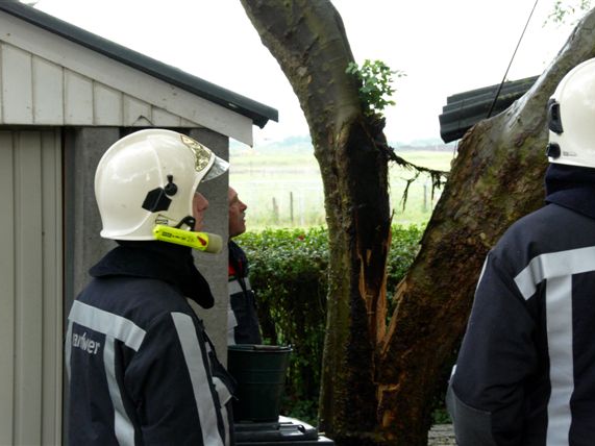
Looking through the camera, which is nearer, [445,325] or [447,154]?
[445,325]

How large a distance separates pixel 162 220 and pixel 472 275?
3.24 m

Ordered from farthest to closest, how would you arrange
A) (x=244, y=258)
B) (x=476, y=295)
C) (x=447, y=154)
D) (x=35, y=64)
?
(x=447, y=154) → (x=244, y=258) → (x=35, y=64) → (x=476, y=295)

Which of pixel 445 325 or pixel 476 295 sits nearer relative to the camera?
pixel 476 295

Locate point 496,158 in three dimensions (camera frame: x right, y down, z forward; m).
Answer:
(1.09, -0.35, 6.16)

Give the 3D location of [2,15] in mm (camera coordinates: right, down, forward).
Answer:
(-1323, -933, 5052)

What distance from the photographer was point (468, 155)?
6.39m

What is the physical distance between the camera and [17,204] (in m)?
5.27

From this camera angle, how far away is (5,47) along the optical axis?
509 cm

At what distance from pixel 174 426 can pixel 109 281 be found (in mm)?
559

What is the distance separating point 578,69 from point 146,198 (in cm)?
143

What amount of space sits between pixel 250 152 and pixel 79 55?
45598 mm

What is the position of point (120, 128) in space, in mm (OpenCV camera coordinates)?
(-832, -443, 5286)

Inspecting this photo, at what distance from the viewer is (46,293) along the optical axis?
5.34 metres

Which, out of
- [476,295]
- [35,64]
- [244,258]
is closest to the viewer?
[476,295]

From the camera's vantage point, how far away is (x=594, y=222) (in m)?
3.26

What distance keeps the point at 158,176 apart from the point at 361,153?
344 cm

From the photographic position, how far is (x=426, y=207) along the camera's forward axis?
29.2 metres

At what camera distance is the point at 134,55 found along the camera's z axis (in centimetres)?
515

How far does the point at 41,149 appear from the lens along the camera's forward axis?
5.32 meters

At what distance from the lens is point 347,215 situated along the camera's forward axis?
7.04m

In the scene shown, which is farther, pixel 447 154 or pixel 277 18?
pixel 447 154

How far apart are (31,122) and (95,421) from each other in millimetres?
2085
